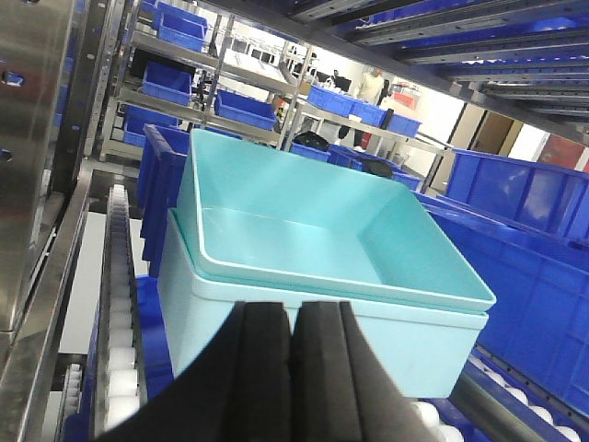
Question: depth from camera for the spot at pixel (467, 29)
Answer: 76.2 cm.

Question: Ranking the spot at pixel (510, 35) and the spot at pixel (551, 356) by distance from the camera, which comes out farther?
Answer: The spot at pixel (510, 35).

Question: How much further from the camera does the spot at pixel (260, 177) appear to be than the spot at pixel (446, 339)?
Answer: 14.3 cm.

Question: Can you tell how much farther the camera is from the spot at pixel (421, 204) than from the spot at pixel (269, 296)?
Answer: 23.9 cm.

